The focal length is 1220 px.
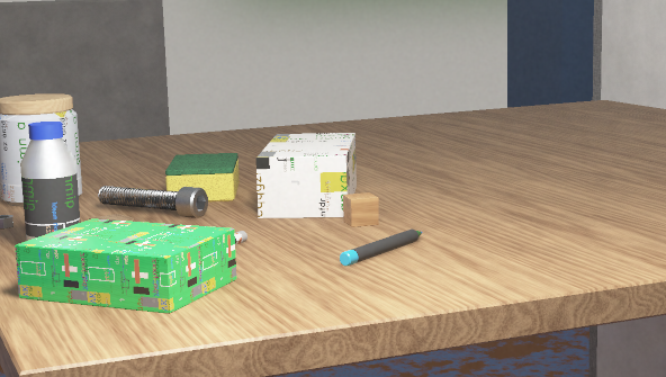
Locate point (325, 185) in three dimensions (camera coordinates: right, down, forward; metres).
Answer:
(-0.007, -0.003, 1.214)

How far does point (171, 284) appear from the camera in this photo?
0.893 metres

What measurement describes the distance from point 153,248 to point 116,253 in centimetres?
2.9

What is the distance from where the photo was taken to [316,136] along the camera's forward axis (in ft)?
4.427

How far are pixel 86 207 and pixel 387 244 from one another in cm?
40.3

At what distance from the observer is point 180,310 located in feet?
2.962

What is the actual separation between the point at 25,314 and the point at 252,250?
246mm

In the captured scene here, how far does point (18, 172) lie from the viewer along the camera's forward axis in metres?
1.313

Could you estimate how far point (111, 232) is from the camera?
97.5 centimetres

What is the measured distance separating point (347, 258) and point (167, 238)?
158 millimetres

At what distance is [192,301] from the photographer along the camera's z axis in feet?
3.026

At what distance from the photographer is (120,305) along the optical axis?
0.909 meters

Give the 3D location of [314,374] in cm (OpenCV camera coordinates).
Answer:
(-4.1, 40.4, 265.2)

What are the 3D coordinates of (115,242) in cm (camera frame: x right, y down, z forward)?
(-16.8, 4.2, 93.8)

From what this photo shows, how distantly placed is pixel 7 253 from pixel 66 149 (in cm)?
10.9

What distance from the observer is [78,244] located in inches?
36.76

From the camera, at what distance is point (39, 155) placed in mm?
1087
